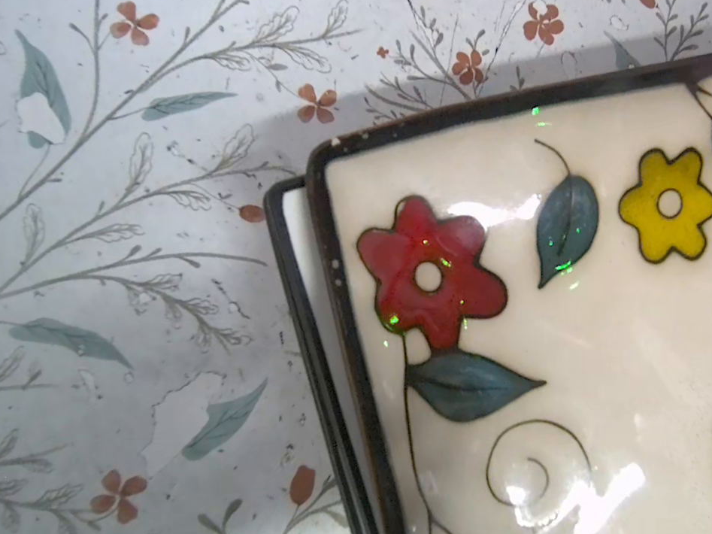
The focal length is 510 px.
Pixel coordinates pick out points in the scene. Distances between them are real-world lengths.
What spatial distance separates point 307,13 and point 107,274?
0.351 ft

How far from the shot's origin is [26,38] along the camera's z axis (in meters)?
0.179

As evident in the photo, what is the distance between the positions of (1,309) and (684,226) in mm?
211

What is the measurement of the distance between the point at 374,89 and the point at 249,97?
4.3cm

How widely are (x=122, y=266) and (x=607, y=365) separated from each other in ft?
0.503

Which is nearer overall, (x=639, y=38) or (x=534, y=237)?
(x=534, y=237)

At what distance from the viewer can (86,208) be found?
17.3 centimetres

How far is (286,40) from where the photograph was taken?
7.28 inches

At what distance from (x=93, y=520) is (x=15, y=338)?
5.7cm

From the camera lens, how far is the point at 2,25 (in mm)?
179

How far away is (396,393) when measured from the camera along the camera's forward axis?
0.133m

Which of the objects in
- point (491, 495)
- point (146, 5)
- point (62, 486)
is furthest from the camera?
point (146, 5)

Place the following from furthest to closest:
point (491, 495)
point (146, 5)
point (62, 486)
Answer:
1. point (146, 5)
2. point (62, 486)
3. point (491, 495)

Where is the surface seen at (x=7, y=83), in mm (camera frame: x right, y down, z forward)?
(-107, -53, 176)

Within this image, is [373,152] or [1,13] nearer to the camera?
[373,152]

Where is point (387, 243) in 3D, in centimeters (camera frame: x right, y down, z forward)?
(0.9, -0.6, 13.8)

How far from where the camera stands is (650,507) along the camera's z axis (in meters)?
0.137

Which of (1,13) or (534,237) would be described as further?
(1,13)

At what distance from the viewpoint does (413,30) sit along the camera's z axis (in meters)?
0.189

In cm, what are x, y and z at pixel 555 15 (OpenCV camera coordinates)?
(7.9, -9.2, 19.4)

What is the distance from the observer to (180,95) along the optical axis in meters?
0.180

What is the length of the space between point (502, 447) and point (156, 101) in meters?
0.150

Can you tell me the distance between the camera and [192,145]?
178 mm
